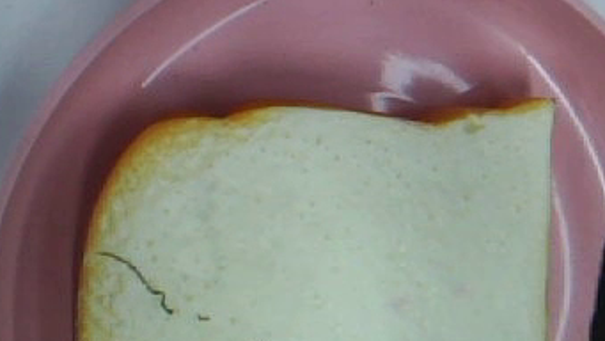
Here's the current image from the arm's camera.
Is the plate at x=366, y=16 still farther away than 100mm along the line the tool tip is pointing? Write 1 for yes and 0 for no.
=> 1
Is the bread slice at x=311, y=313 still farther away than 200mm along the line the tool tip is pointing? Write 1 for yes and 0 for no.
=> 0
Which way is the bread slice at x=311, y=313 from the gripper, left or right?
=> right
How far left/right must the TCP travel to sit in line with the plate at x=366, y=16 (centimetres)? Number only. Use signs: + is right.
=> 3.6
